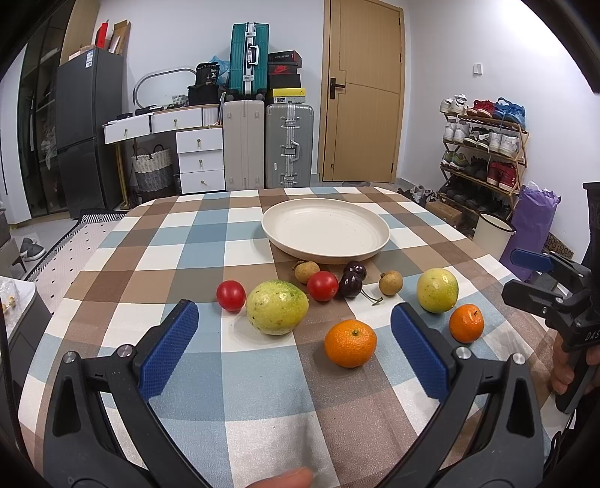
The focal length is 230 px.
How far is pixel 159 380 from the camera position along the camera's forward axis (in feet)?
0.197

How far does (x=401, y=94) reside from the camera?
1.941m

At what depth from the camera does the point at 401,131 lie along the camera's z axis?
2.149 metres

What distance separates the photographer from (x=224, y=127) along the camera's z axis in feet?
4.674

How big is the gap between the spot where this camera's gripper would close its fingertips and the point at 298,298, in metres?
0.055

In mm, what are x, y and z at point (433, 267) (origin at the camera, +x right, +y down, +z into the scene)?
(203, 47, 290)

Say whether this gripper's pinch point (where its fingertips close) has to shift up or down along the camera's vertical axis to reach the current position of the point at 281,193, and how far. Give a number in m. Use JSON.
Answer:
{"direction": "up", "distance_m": 0.134}

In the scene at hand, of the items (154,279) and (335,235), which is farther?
(335,235)

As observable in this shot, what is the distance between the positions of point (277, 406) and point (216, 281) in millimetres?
161

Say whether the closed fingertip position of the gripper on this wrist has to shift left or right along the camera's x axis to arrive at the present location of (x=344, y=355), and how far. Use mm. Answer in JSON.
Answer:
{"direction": "right", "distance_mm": 38}

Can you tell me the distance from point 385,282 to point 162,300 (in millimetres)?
246

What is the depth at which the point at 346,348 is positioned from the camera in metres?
0.152

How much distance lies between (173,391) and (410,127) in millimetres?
2686

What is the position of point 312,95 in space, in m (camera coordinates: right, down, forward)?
(0.176, -1.294, 1.848)

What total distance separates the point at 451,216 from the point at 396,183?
128.2cm

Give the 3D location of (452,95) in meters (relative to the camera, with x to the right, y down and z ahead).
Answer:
(1.374, -1.211, 1.366)

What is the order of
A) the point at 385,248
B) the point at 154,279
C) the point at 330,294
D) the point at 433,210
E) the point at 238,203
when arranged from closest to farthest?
the point at 330,294 < the point at 154,279 < the point at 385,248 < the point at 238,203 < the point at 433,210

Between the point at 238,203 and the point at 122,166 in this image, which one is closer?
the point at 238,203

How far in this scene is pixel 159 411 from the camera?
4.40 inches

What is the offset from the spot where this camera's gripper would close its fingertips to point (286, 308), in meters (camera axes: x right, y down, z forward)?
(-0.005, 0.022, 0.043)

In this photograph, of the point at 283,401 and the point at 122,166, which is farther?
the point at 122,166

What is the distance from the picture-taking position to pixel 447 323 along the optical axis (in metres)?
0.198

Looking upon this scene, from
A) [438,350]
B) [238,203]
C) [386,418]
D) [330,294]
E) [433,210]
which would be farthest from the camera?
[433,210]

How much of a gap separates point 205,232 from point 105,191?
174.9 cm

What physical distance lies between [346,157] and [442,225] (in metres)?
1.963

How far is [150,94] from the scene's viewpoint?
146.2 cm

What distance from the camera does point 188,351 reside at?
168 millimetres
